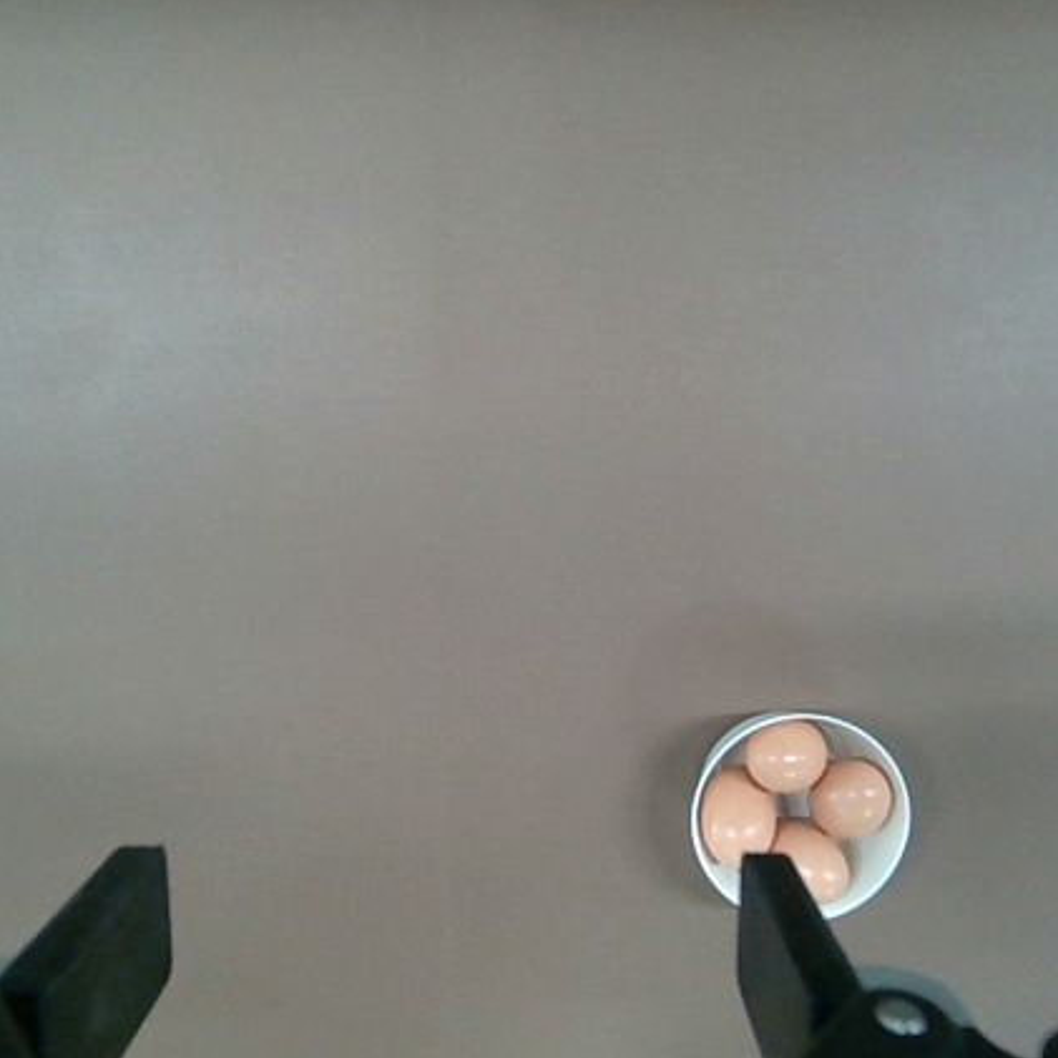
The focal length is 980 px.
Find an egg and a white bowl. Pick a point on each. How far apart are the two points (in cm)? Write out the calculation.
Egg: at (853, 797), depth ≈ 51.7 cm
White bowl: at (875, 855), depth ≈ 52.5 cm
Offset in the image plane ≈ 3.7 cm
Depth offset = 52.5 − 51.7 = 0.8 cm
Distance = √(offset in the image plane² + depth offset²) = √(3.7² + 0.8²) = 3.8 cm
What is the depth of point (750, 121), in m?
0.529
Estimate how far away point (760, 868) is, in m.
0.138
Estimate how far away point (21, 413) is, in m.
0.555
